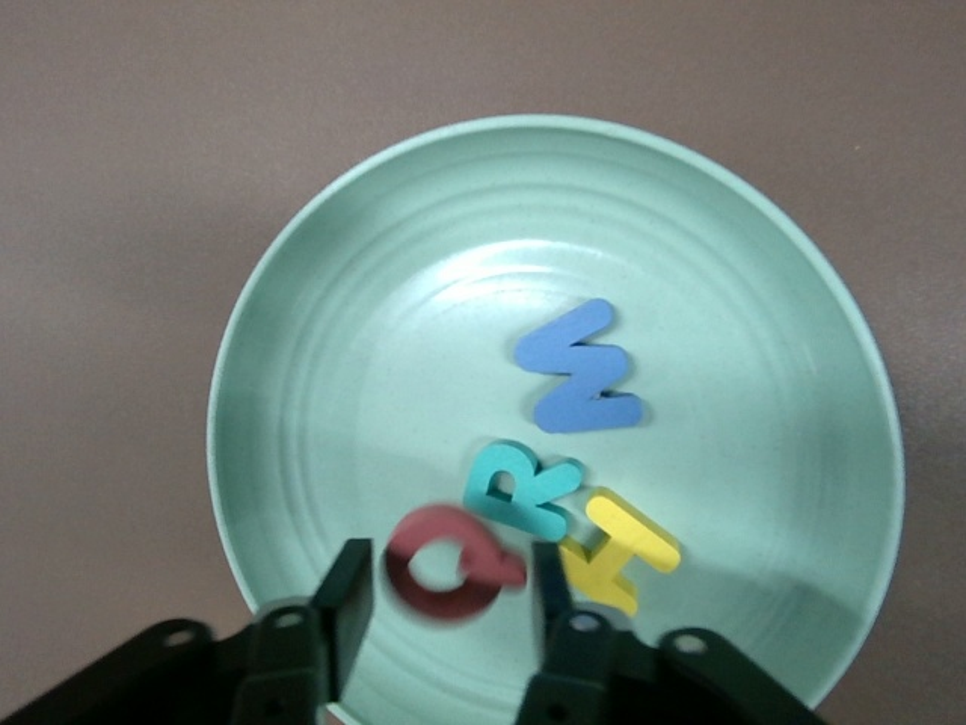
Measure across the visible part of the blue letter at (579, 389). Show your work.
Physical size ≈ 3.5 cm
Opposite edges: (559, 317), (591, 429)
Apparent size = √((591 - 559)² + (429 - 317)²) = 116 px
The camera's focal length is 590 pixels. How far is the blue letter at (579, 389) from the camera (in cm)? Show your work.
Depth = focal length × physical size / apparent size = 590 × 3.5 / 116 = 17.8 cm
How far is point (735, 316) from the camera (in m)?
0.164
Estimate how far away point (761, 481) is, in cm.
16.8
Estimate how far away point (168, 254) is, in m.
0.218
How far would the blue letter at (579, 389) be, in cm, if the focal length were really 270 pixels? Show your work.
Depth = focal length × physical size / apparent size = 270 × 3.5 / 116 = 8.1 cm
